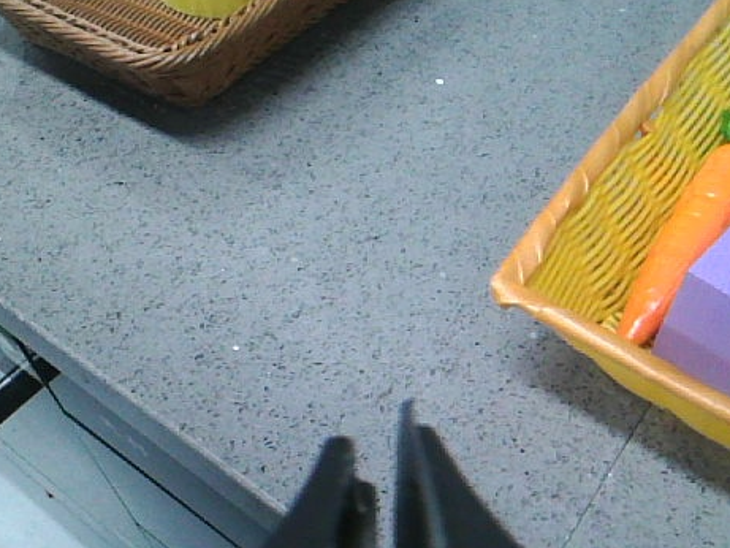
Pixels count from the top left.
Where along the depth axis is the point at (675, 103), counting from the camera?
41.7 centimetres or so.

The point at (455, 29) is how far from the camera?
It's 56.0 centimetres away.

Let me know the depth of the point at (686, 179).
Depth: 41.7 centimetres.

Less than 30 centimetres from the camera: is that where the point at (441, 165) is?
No

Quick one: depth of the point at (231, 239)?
I'd estimate 43.4 centimetres.

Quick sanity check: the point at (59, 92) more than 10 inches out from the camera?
Yes

